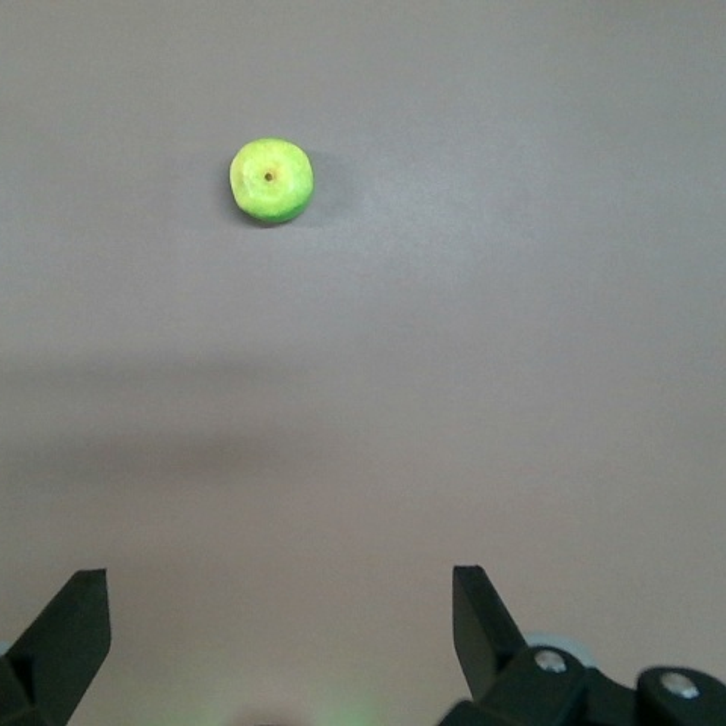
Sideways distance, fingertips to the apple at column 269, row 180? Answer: Left 3.2 cm
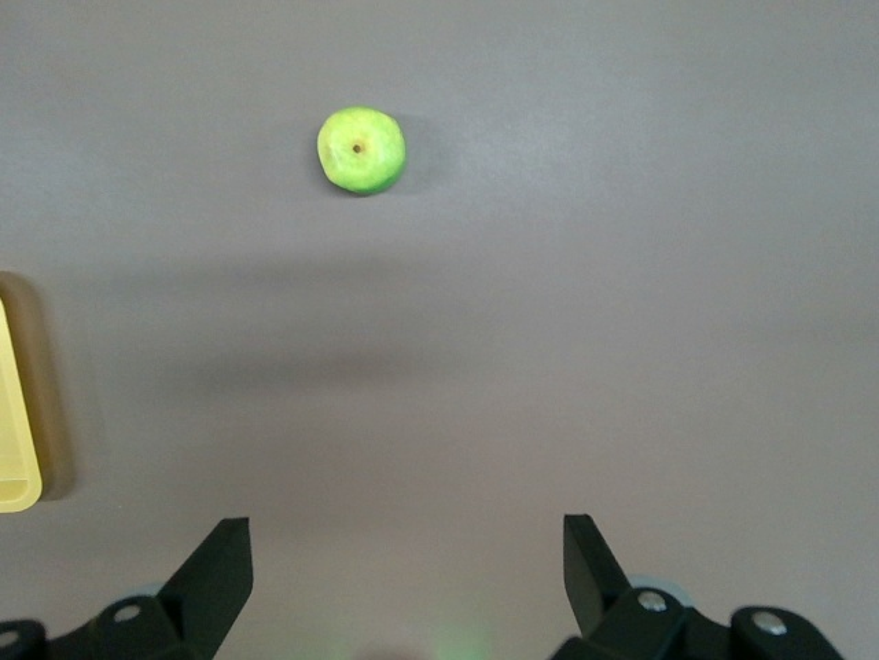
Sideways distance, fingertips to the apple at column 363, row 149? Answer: Left 5.7 cm
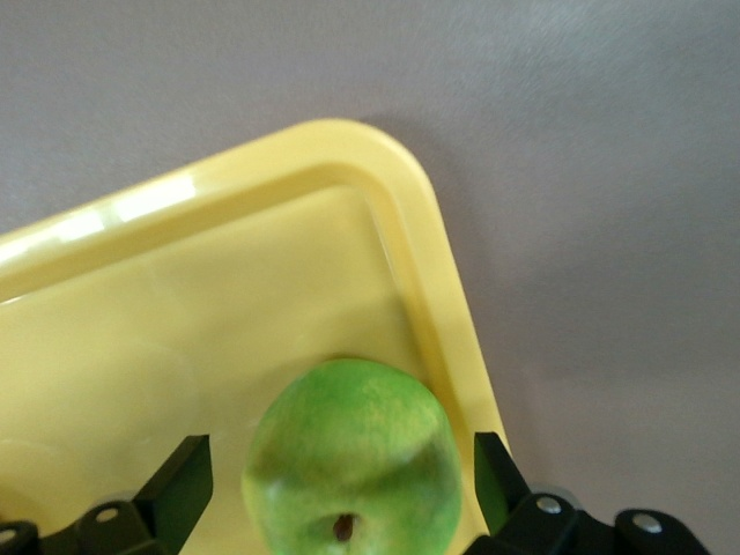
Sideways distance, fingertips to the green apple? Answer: Right 0.4 cm
